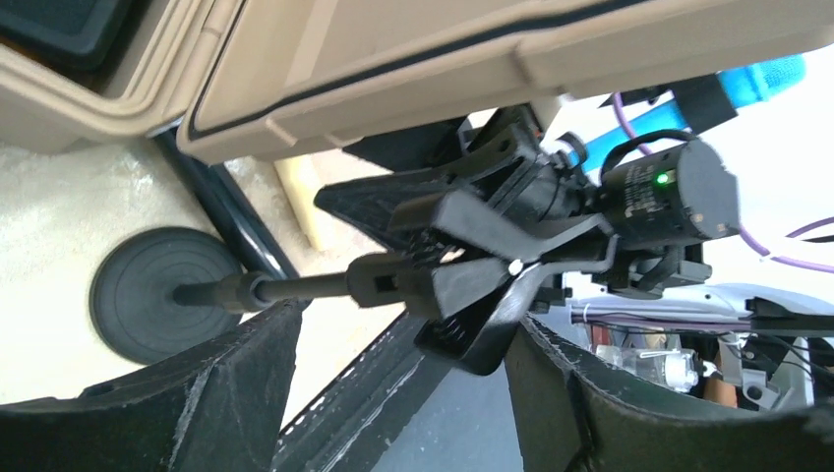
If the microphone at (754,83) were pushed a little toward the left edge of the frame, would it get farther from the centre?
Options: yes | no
no

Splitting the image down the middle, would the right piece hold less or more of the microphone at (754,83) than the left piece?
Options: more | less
more

